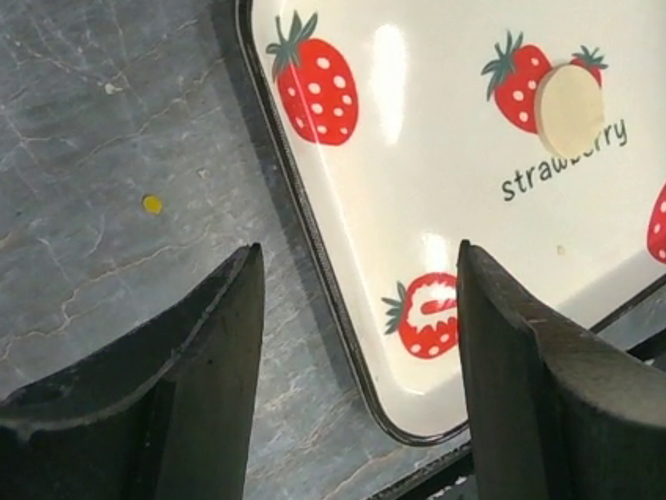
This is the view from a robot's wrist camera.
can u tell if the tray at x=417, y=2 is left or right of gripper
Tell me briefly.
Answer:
To center on the tray at x=417, y=2, the arm must translate right.
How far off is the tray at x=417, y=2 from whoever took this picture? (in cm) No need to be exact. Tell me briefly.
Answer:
The tray at x=417, y=2 has a depth from the camera of 34 cm.
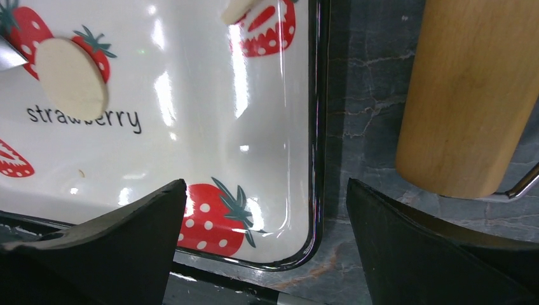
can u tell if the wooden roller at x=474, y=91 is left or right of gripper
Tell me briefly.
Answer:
To center on the wooden roller at x=474, y=91, the arm must translate right.
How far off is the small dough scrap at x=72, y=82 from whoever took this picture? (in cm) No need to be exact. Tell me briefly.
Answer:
The small dough scrap at x=72, y=82 has a depth from the camera of 18 cm.
